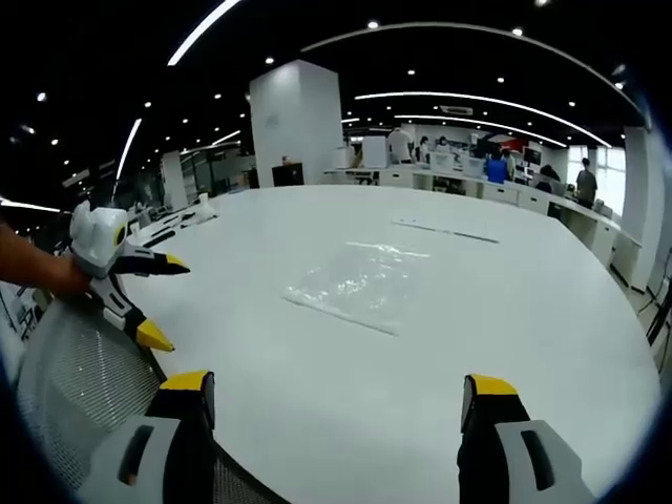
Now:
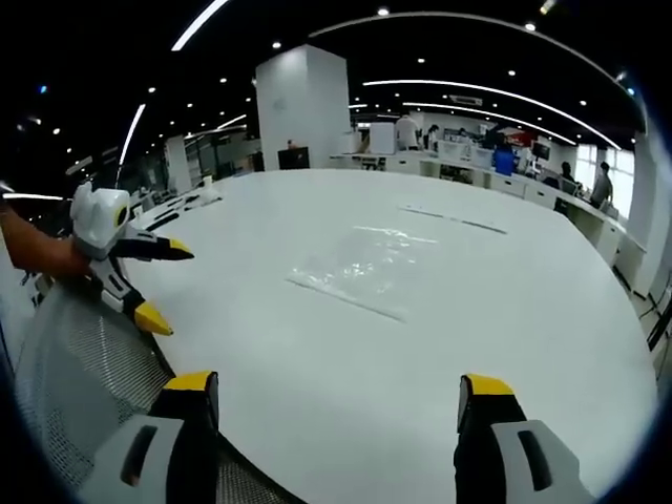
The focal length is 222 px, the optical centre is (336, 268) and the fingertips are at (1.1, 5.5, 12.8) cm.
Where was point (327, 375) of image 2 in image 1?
[322, 390]
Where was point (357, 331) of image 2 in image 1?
[351, 346]
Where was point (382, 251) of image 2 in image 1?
[376, 267]
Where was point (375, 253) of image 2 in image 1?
[369, 269]
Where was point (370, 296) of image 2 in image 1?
[364, 311]
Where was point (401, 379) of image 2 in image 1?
[396, 392]
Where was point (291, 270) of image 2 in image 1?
[286, 288]
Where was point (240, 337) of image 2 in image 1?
[237, 353]
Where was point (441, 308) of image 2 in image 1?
[435, 321]
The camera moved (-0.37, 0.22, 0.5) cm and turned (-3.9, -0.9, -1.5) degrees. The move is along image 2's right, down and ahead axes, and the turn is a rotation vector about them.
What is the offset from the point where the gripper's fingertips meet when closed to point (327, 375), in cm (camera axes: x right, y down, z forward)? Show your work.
Same point in image 1: (322, 390)
Lens distortion: too large to triangulate
Depth: about 18.3 cm
Right of the camera: about -0.9 cm
Down from the camera: about 9.6 cm
From the fingertips = (right, down, depth) - fingertips = (-0.9, 9.6, 18.3) - (1.1, 5.5, 12.8) = (-2.0, 4.1, 5.5) cm
Is that point where the fingertips would close? no
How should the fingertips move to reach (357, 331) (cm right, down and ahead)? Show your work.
Same point in image 1: (351, 346)
Lens distortion: small
With the camera's turn undone = (351, 346) rotated by (3.9, 0.9, 1.5) degrees = (352, 330)
Disparity in x = 352 - 357 = -5 px, too small to triangulate
Depth: about 22.6 cm
Right of the camera: about 2.2 cm
Down from the camera: about 6.6 cm
From the fingertips = (right, down, depth) - fingertips = (2.2, 6.6, 22.6) - (1.1, 5.5, 12.8) = (1.1, 1.1, 9.8) cm
Is that point where the fingertips would close? no
